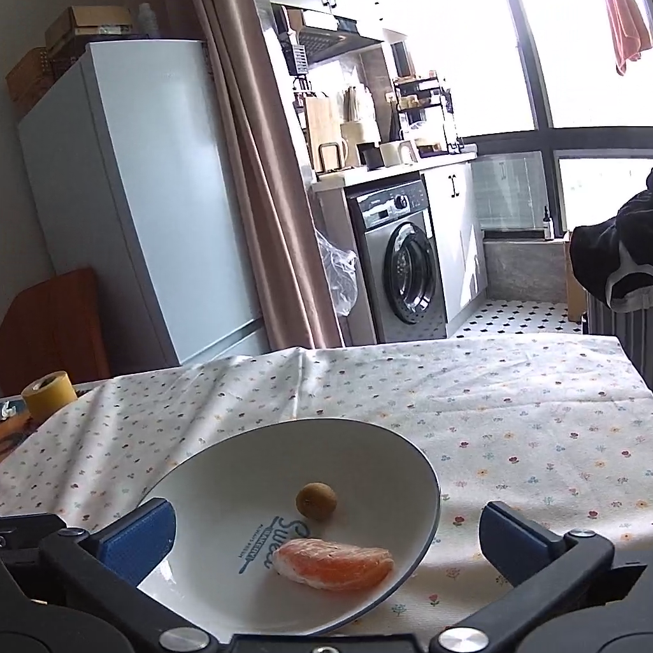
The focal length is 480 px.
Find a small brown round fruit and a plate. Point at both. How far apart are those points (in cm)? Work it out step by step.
Small brown round fruit: pixel (315, 502), depth ≈ 31.3 cm
Plate: pixel (412, 465), depth ≈ 30.2 cm
Difference in the image plane ≈ 6.9 cm
Depth difference = 31.3 - 30.2 = 1.1 cm
Straight-line distance = sqrt(difference in the image plane^2 + depth difference^2) = sqrt(6.9^2 + 1.1^2) = 7.0 cm
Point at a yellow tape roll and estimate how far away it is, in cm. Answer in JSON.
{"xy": [48, 395], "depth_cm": 60.0}
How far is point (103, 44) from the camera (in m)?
0.82
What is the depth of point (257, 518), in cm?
33.2
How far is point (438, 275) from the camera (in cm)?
219.4
